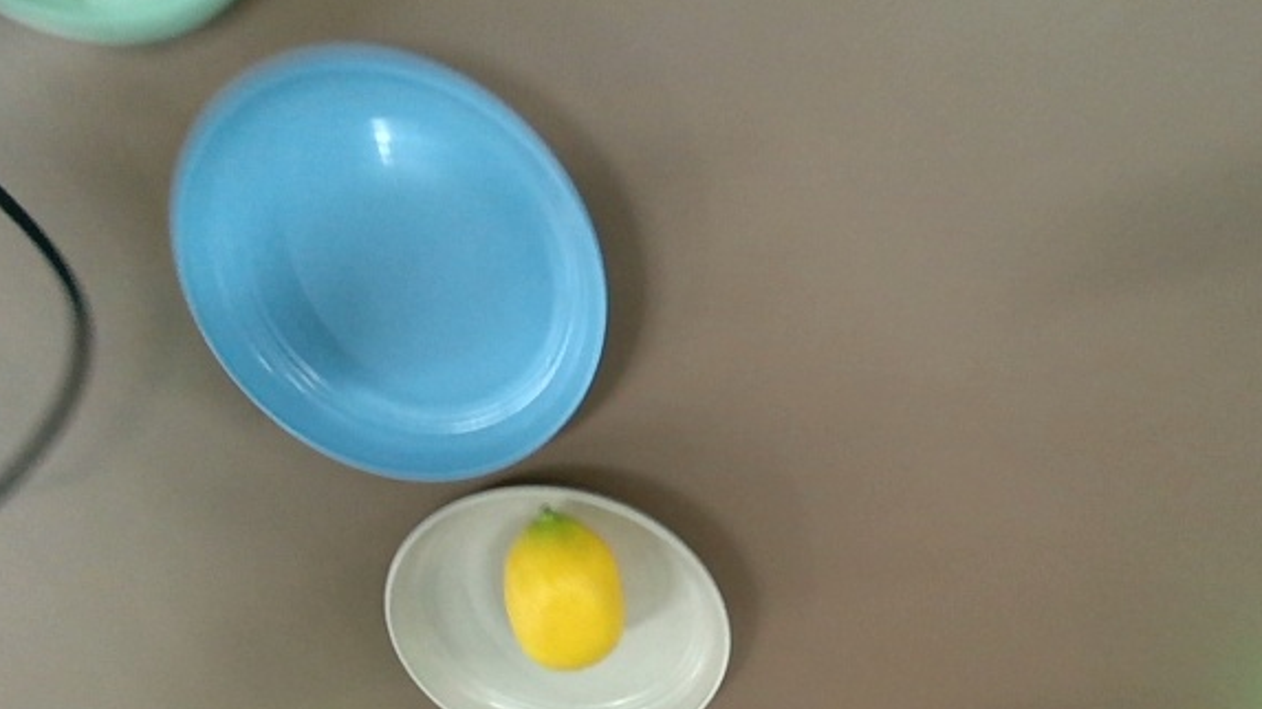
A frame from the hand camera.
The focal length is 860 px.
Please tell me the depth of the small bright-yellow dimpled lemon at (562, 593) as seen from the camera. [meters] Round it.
It's 0.42 m away.
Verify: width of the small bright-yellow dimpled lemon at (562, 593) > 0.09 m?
no
